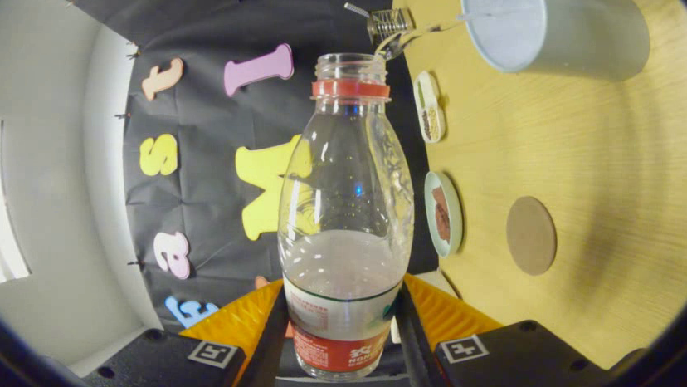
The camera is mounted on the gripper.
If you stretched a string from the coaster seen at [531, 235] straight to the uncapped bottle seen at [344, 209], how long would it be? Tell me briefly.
About 22.9 centimetres apart.

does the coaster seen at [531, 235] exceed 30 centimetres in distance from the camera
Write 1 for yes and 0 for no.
0

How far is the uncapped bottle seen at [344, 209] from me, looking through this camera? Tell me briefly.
Roughly 9.7 centimetres from the viewpoint.

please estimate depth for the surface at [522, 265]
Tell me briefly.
Maybe 24.0 centimetres.

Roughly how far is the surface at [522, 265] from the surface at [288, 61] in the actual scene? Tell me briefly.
About 92.0 centimetres, straight-line.

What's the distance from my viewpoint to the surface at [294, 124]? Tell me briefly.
Estimated at 83.0 centimetres.

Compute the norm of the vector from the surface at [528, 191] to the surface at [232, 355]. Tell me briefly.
Looks like 27.6 centimetres.

